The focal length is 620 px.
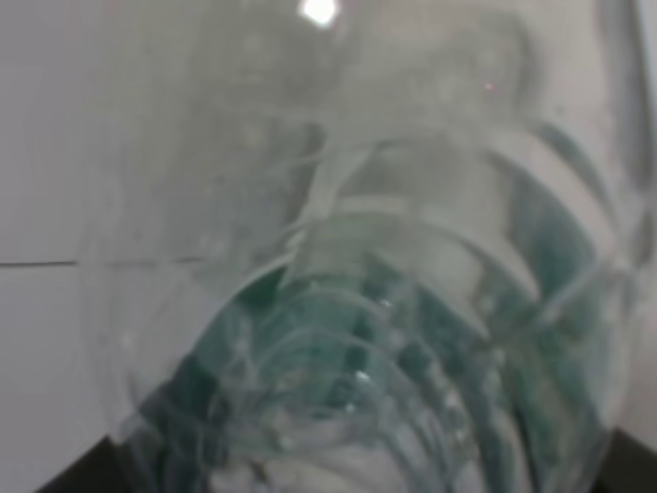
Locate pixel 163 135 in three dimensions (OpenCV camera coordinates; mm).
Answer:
(-90, -59, 343)

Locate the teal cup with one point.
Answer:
[308, 358]

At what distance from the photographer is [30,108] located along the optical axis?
1.135 feet

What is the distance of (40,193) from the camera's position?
358mm

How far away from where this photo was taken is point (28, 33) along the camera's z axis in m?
0.326

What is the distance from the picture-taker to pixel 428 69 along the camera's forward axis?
1.011ft

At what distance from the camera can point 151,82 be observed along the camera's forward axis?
0.341 metres

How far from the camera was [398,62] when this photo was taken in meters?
0.310

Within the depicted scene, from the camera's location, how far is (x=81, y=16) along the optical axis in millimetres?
331

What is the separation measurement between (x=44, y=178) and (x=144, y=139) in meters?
0.063

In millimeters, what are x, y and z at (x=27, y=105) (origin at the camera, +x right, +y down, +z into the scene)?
(-164, -75, 345)

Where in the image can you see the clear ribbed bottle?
(359, 236)

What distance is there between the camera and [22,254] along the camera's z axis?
366 mm
